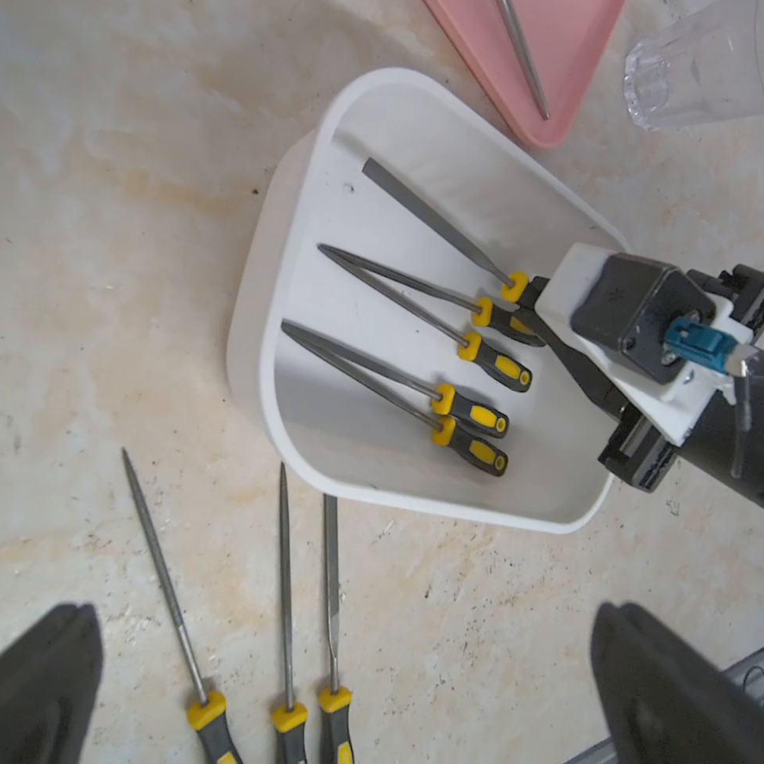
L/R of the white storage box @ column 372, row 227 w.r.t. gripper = right
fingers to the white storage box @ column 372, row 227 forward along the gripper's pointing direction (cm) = 20.9
